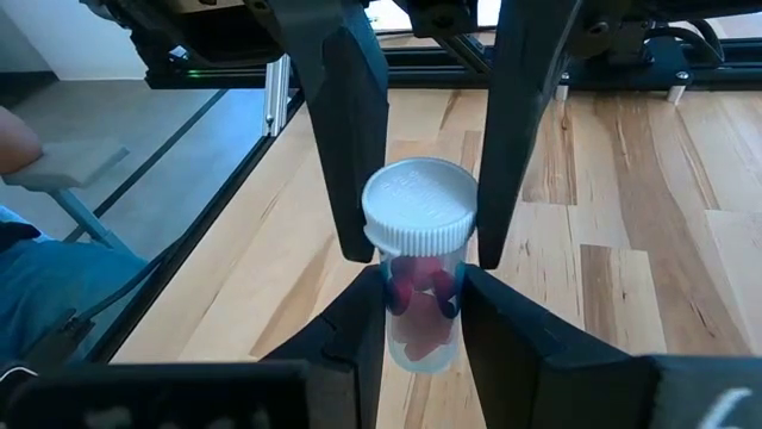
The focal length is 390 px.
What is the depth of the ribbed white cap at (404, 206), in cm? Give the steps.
Physical size: about 2.4 cm
Edge pixels: (363, 206), (475, 206)
Apparent size = 475 - 363 = 112 px
Distance from the camera = focal length * physical size / apparent size = 390 * 2.4 / 112 = 8.4 cm
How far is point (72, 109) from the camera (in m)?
2.416
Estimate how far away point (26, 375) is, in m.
0.225
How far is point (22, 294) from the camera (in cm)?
51.3
